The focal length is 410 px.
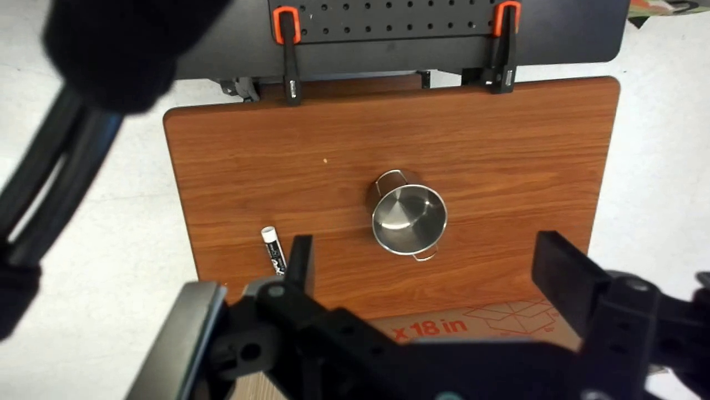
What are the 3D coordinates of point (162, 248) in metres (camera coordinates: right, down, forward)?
(-0.654, 0.157, 1.370)

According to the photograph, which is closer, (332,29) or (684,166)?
(332,29)

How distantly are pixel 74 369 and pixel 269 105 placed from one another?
157.6 cm

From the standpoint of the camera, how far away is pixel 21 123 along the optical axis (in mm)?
1124

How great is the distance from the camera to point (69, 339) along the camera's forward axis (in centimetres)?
146.1

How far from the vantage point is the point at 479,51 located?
51.0 cm

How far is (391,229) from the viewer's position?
559 mm

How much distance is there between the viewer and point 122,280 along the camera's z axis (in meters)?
1.397

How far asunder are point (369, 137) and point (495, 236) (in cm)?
24.5

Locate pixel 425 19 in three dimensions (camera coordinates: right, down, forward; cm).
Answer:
(8.2, -21.7, 48.4)

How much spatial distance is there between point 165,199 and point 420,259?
0.996m

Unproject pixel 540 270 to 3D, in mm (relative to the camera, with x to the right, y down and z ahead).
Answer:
(71, 27, 157)

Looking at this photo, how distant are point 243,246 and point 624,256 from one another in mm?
1666

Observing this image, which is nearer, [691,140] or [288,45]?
[288,45]

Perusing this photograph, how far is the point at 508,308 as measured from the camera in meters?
0.639

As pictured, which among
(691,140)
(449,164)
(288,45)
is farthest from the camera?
(691,140)

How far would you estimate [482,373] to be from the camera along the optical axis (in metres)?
0.086

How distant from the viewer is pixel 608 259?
1647 millimetres

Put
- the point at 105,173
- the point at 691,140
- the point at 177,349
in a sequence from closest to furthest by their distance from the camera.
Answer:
the point at 177,349
the point at 105,173
the point at 691,140

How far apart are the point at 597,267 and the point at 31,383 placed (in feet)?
6.543

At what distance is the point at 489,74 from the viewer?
20.30 inches

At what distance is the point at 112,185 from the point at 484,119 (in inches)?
46.23

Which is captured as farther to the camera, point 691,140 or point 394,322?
point 691,140
